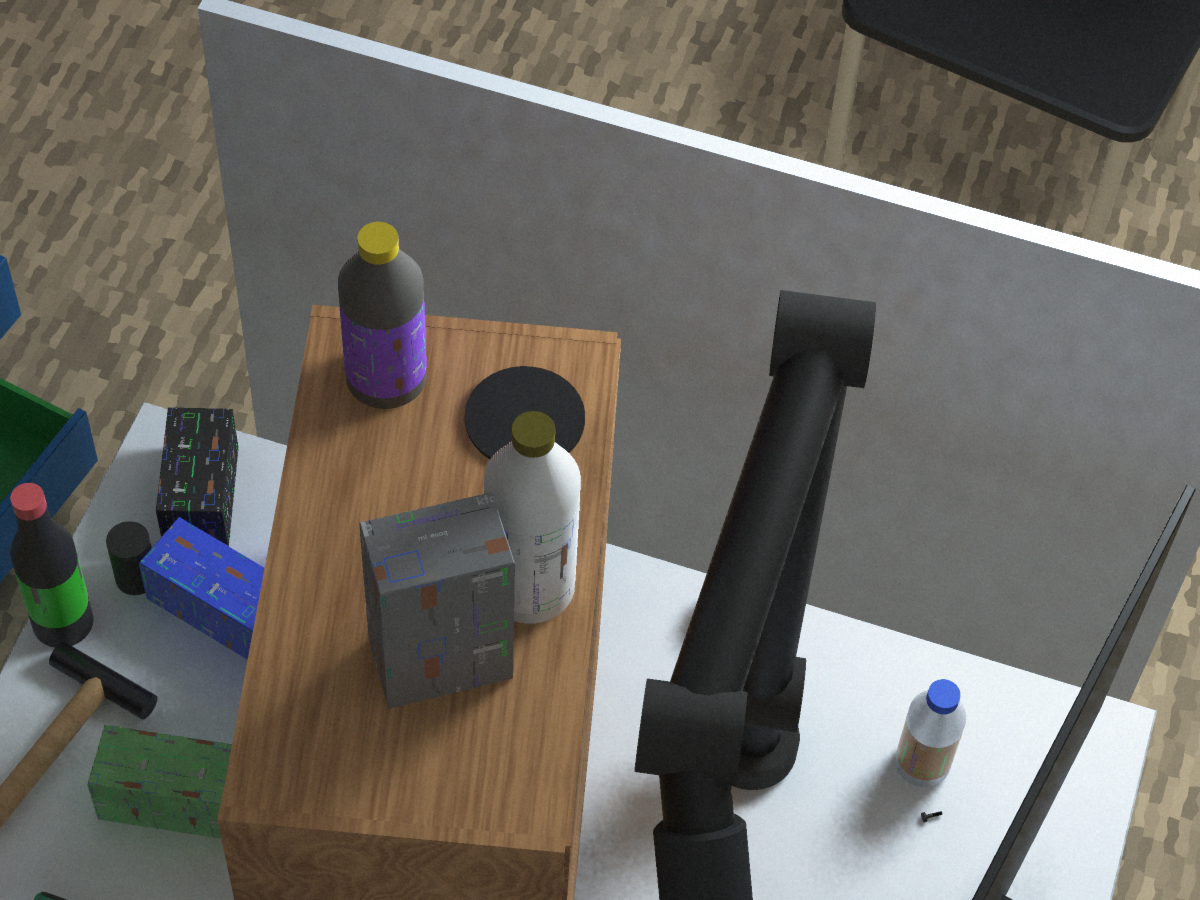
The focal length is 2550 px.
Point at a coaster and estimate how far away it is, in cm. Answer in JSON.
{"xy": [517, 398], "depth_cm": 201.4}
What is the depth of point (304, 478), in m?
1.971
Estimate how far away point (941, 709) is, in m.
2.339
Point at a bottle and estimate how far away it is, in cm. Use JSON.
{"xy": [48, 571], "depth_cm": 237.9}
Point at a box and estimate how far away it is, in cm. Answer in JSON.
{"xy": [198, 470], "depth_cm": 252.8}
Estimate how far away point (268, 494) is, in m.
2.602
